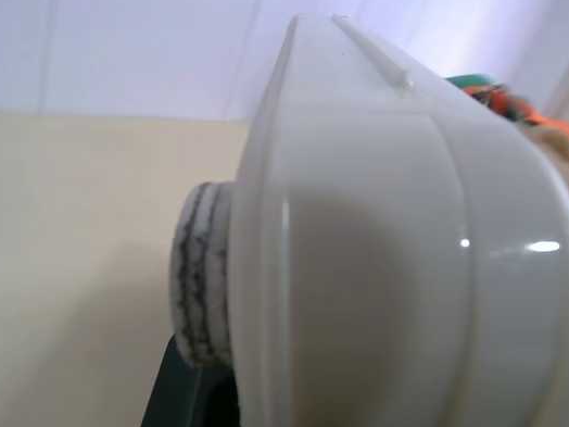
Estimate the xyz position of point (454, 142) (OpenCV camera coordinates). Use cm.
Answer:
(2.6, -1.1, 6.5)

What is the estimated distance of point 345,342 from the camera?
0.05 metres

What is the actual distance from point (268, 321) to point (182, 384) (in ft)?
0.07

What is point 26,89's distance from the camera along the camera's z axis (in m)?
0.55

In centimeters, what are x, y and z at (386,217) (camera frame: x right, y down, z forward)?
(1.3, 0.1, 5.5)

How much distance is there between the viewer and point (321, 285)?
5.2cm

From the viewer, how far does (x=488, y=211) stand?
57mm

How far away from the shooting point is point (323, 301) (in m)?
0.05

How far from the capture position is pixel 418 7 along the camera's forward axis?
84.9 cm

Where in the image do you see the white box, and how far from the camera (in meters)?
(407, 287), 0.052 meters

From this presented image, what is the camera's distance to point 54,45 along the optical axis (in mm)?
540

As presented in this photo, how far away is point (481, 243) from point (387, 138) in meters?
0.02

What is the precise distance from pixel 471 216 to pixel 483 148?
15mm

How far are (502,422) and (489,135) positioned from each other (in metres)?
0.04

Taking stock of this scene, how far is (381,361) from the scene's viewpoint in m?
0.05
